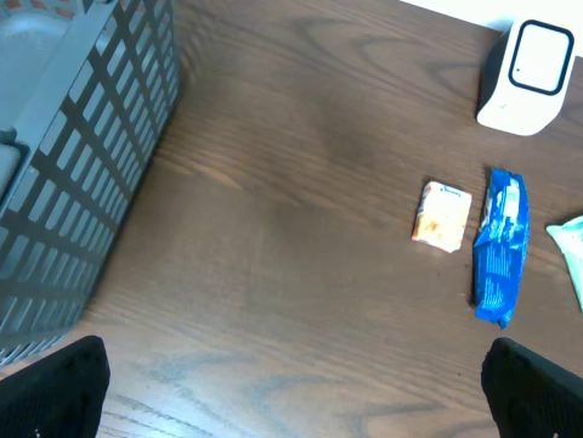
The white barcode scanner sits 0.482 meters from the camera.
The length of the blue packet is about 0.183 meters.
The estimated depth of the blue packet from the camera is 0.473 meters.
